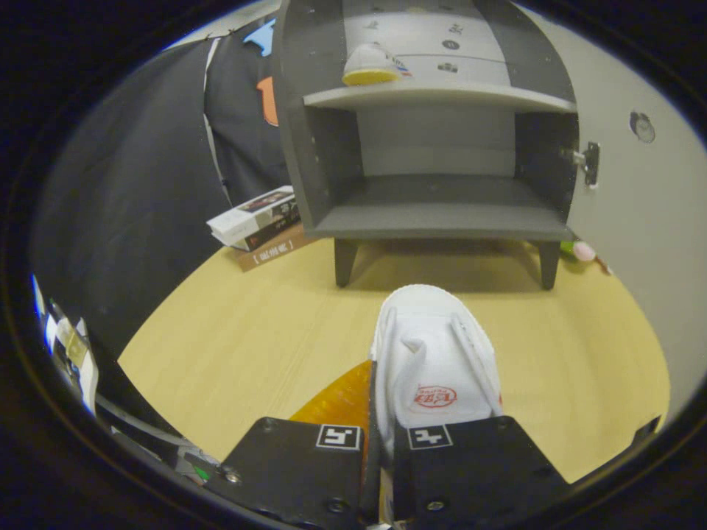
1. Depth to the spot at (398, 203), please. Round it. Say it as you would aloud.
seventeen centimetres
2. The shoe cabinet located at (433, 146) and the pale wooden table located at (234, 345): which is further from the camera?
the shoe cabinet
3. depth of the spot at (353, 213)
Round it. Say it as you would aloud.
seventeen centimetres
